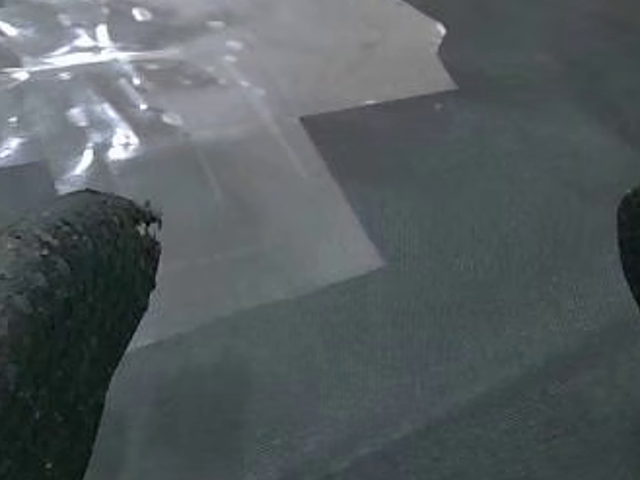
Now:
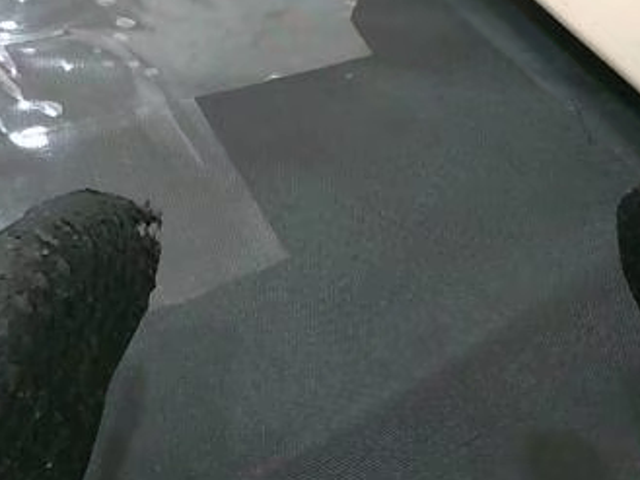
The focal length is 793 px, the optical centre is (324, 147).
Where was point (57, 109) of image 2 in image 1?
[177, 120]
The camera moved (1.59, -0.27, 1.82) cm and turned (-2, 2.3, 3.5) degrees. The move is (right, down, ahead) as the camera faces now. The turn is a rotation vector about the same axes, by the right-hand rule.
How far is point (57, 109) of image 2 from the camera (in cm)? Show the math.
Same point in image 1: (177, 120)
Lens distortion: small
Corrected for the turn = (177, 120) rotated by (2, -2.3, -3.5) degrees = (141, 102)
Parallax in x = 141 - 57 = 84 px
Pixels from centre = 141 - 324 = -183 px
Depth = (focal length * move right - pixels from centre * move ahead) / parallax = (793 * 1.59 - (-183) * 1.82) / 84 = (1260.87 - (-333.06)) / 84 = 1593.93 / 84 = 19.0 cm
